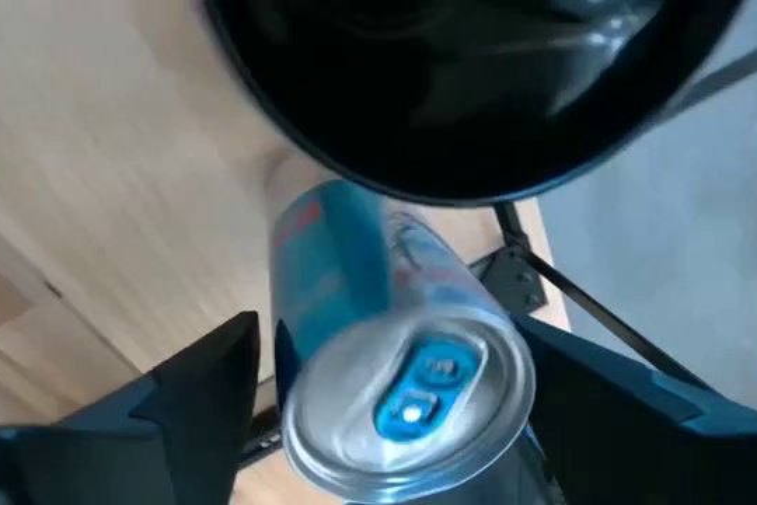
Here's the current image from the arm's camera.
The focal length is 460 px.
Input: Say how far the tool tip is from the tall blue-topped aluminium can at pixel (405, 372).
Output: 2.9 centimetres
